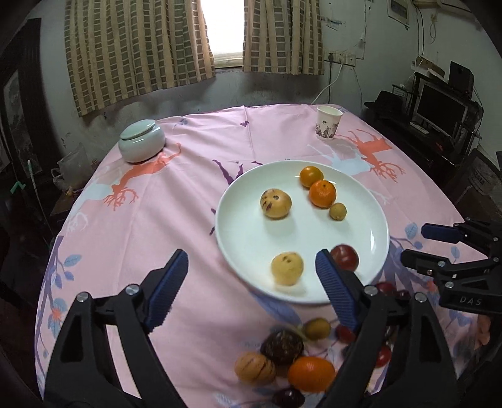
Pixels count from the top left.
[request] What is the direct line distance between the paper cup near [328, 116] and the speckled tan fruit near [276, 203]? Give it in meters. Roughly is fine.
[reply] 0.31 meters
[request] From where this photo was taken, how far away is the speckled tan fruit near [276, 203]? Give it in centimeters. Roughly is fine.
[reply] 27 centimeters
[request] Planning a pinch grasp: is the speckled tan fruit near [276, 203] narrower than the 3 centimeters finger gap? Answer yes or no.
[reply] No
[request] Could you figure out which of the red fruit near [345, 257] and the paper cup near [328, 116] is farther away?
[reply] The paper cup
